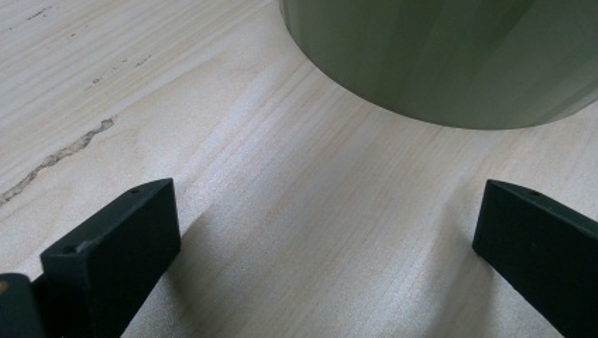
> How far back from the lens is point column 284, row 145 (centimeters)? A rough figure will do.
11cm
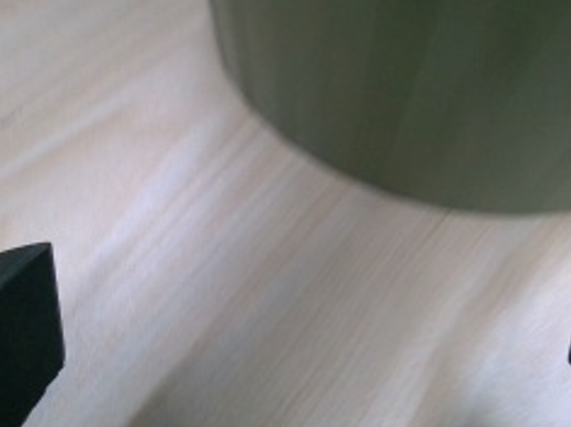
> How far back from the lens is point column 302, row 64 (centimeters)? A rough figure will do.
12cm
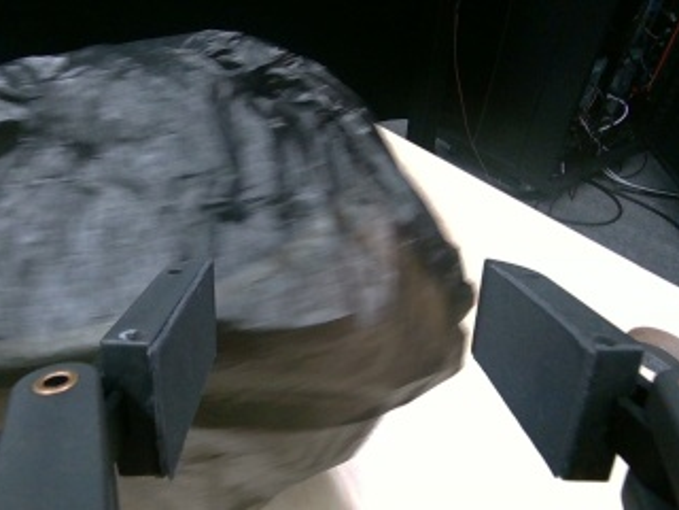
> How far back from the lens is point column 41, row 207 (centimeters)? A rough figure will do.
14cm
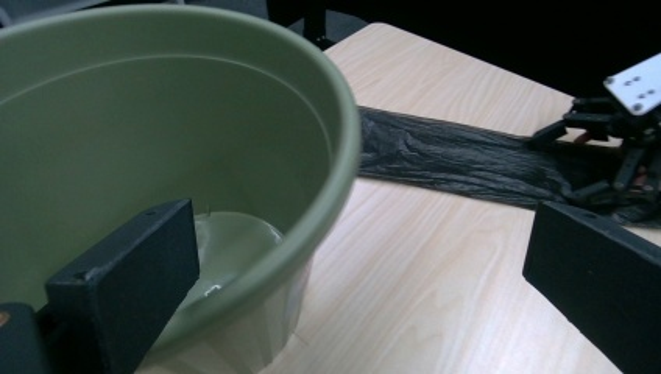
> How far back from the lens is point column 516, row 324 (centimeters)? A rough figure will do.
29cm
